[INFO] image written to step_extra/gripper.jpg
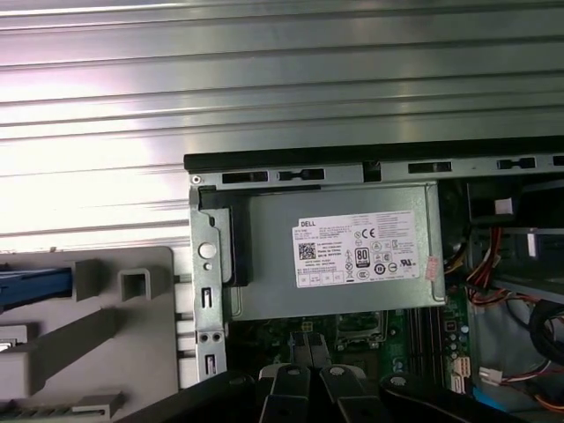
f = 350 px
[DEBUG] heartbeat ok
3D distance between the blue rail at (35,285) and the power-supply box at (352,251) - 25.4 cm
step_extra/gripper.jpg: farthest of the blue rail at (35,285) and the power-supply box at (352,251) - the blue rail
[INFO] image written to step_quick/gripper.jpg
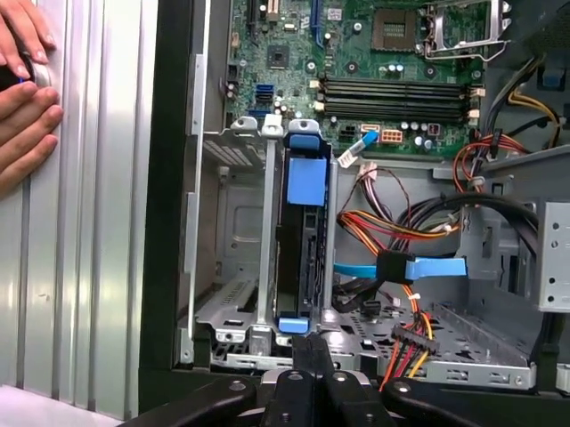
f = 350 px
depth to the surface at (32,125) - 35.2 cm
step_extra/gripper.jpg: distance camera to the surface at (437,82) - 38.9 cm
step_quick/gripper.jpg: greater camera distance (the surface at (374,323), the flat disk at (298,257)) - the surface at (374,323)
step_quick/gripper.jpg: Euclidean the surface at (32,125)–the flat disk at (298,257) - 32.2 cm
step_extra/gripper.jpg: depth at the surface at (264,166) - 20.7 cm
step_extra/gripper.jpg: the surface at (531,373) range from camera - 35.5 cm
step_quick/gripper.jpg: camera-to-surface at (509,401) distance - 18.3 cm
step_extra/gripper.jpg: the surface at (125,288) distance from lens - 32.8 cm
